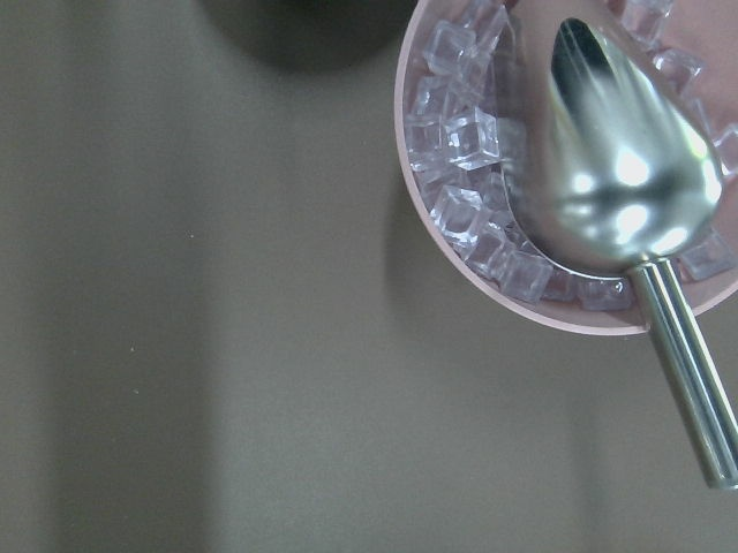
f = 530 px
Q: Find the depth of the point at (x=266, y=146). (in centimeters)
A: 31.9 cm
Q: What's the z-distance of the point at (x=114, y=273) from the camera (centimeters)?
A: 31.3 cm
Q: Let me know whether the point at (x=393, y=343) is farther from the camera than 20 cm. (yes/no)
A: yes
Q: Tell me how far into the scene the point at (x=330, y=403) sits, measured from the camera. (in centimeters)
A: 32.7 cm
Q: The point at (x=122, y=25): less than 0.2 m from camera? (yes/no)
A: no
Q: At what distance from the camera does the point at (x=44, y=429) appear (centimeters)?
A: 31.2 cm
